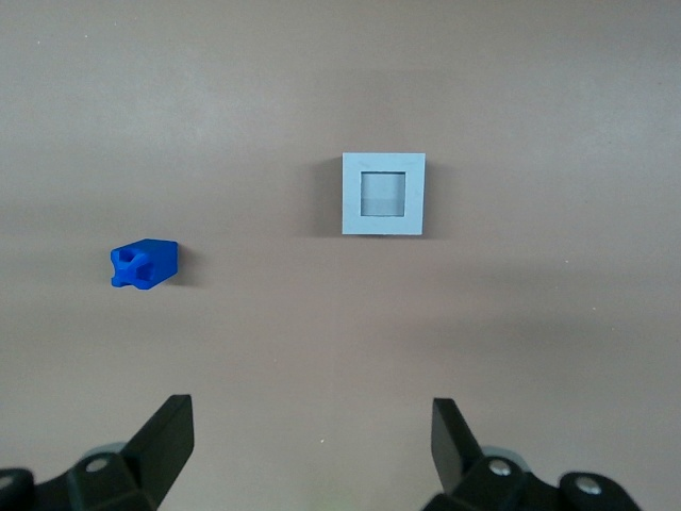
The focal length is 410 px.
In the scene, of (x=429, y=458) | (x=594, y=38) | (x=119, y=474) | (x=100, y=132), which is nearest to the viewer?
(x=119, y=474)

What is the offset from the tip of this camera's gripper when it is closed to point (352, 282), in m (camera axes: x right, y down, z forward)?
(0.020, -0.017, 0.402)

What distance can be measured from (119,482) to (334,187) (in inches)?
18.23

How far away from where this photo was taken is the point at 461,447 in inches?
4.36

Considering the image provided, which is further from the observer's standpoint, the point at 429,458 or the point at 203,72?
the point at 429,458

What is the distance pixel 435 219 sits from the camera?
537 mm

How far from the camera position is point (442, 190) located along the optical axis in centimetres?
52.9

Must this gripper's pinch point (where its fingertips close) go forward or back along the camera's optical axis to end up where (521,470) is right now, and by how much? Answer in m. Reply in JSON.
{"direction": "back", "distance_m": 0.057}

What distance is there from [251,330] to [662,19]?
64.4cm

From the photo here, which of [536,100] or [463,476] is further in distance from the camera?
[536,100]

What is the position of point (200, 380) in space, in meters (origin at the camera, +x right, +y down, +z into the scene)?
(-0.210, 0.180, 0.592)

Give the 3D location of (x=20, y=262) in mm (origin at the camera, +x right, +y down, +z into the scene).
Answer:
(-450, 9, 563)

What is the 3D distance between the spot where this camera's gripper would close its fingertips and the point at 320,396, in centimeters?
46.3

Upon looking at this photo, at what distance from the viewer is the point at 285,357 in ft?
1.907

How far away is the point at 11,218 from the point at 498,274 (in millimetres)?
663

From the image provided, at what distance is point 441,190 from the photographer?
1.737 ft

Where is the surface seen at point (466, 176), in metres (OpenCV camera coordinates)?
(0.155, -0.103, 0.525)

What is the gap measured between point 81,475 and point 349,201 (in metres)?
0.389

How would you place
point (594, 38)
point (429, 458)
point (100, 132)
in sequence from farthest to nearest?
point (429, 458) > point (100, 132) > point (594, 38)

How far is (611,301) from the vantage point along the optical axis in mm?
554

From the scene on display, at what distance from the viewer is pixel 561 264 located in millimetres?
545

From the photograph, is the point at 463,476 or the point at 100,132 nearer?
the point at 463,476

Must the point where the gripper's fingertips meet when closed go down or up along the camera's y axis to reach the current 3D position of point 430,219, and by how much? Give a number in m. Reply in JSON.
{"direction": "up", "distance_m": 0.101}

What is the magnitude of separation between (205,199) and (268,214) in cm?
8.5

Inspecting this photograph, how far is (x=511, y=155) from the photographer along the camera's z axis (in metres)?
0.519

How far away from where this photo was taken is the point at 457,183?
52.7 cm

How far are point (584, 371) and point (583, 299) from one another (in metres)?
0.106
